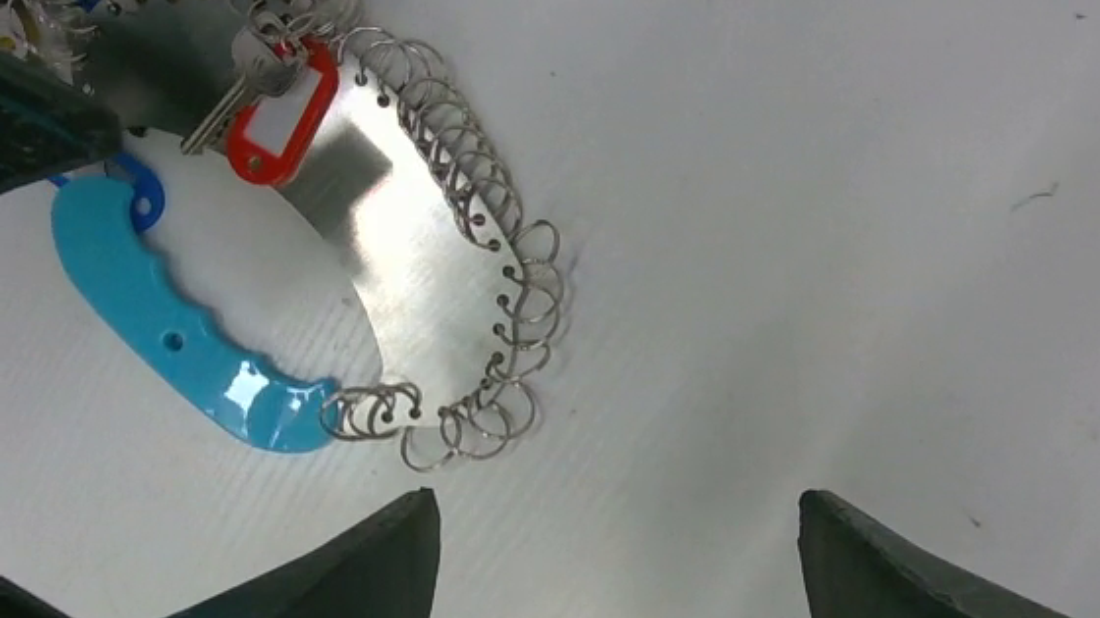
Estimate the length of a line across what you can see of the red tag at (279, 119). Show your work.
Actual size ≈ 4.9 cm
Edge pixels: (247, 178), (320, 44)
Size in pixels = √((320 - 247)² + (178 - 44)²) = 153 px
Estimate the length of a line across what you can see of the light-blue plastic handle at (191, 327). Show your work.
Actual size ≈ 11.5 cm
Edge pixels: (56, 197), (318, 448)
Size in pixels = √((318 - 56)² + (448 - 197)²) = 363 px
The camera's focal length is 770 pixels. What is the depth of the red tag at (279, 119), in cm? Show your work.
Depth = focal length × actual size / size in pixels = 770 × 4.9 / 153 = 24.7 cm
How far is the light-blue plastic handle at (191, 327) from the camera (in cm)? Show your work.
Depth = focal length × actual size / size in pixels = 770 × 11.5 / 363 = 24.4 cm
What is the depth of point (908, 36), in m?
0.247
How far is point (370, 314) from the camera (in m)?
0.257
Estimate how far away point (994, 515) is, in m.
0.265
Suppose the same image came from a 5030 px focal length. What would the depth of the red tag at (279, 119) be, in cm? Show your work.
Depth = focal length × actual size / size in pixels = 5030 × 4.9 / 153 = 161.1 cm
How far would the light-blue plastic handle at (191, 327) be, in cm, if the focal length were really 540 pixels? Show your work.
Depth = focal length × actual size / size in pixels = 540 × 11.5 / 363 = 17.1 cm
